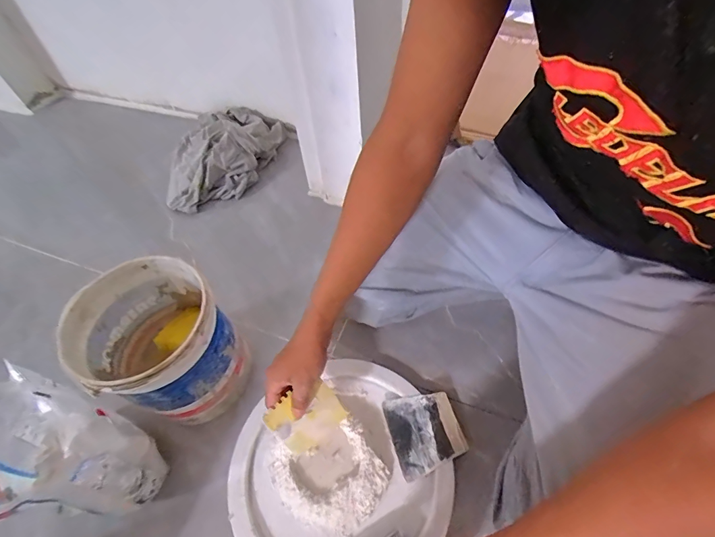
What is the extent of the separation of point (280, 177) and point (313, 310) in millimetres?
561

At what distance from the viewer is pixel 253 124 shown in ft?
3.068

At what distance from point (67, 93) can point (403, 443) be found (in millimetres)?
1605

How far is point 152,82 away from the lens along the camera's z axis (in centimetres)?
100.9

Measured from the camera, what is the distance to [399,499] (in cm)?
49.9

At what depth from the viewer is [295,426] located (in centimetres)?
48.2

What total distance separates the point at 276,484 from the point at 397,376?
22.7cm

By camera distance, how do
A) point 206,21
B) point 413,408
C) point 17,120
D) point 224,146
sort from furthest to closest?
point 17,120, point 224,146, point 206,21, point 413,408

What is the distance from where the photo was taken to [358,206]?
16.27 inches

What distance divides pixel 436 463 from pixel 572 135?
43.4 centimetres

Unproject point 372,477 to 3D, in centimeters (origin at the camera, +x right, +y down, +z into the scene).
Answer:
(1.9, 27.9, 50.4)

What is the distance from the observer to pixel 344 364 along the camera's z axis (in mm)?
605

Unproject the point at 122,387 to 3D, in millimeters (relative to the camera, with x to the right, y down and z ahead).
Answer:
(-260, 132, 417)

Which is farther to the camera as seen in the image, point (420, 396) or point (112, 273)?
point (420, 396)

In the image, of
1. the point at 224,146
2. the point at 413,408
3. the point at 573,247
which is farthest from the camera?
the point at 224,146

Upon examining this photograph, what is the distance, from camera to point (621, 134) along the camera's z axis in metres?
0.242

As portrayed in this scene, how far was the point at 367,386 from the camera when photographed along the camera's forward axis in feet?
1.938

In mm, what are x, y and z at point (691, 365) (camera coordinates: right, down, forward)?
(306, 89, 346)

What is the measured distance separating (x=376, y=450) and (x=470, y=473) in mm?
134

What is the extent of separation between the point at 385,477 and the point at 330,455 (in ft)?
0.263

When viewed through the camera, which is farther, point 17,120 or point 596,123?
point 17,120

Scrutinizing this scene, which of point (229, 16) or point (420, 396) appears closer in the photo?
point (420, 396)

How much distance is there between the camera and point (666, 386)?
1.163 feet
